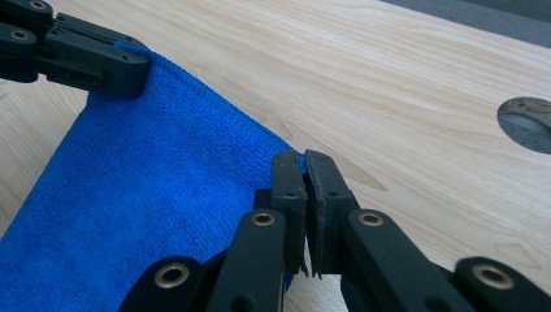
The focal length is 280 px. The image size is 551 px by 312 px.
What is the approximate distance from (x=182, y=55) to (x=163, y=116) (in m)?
0.166

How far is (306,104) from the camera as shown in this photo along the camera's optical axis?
22.0cm

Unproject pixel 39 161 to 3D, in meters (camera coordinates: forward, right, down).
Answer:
(0.215, -0.180, 0.005)

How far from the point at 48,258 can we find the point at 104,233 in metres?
0.035

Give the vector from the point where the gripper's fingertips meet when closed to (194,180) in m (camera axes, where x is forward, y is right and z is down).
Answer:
(0.004, -0.042, 0.004)

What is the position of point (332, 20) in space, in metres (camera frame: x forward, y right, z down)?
(0.274, 0.056, -0.132)

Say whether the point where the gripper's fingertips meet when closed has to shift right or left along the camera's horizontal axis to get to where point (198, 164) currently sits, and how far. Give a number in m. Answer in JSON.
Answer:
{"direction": "left", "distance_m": 0.040}

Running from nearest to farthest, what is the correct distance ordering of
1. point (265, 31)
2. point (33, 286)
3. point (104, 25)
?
point (33, 286)
point (265, 31)
point (104, 25)

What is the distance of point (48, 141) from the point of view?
0.225 meters

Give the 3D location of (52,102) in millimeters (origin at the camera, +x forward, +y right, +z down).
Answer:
(249, -198, -48)

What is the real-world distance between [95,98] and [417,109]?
208mm

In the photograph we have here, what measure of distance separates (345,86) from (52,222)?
210 mm

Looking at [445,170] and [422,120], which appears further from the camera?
[422,120]

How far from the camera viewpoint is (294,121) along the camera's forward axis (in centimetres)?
21.3

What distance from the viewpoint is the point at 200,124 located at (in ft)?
0.376

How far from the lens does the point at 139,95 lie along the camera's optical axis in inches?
5.26

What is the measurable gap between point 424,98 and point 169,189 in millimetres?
192

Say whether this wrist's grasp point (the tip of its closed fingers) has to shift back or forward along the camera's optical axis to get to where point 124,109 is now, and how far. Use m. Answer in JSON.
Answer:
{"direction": "forward", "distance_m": 0.028}

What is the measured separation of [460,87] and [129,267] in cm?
24.9

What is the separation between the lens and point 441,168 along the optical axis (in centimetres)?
18.2

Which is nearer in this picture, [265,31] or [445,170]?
[445,170]

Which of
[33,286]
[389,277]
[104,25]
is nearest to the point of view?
[389,277]

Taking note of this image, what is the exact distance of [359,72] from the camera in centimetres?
23.4

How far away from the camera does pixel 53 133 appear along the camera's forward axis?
229mm

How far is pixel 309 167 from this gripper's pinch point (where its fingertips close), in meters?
0.020

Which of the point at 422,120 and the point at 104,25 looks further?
the point at 104,25

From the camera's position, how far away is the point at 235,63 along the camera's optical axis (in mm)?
253
